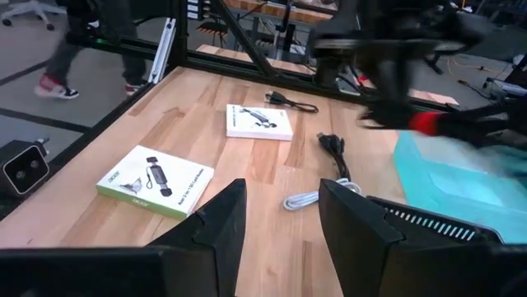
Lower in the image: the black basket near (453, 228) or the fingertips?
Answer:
the black basket near (453, 228)
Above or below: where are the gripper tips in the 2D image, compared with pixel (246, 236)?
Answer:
above
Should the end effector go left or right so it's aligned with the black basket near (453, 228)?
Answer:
right
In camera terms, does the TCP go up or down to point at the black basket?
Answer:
down
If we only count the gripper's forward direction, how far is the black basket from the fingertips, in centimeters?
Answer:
16.5
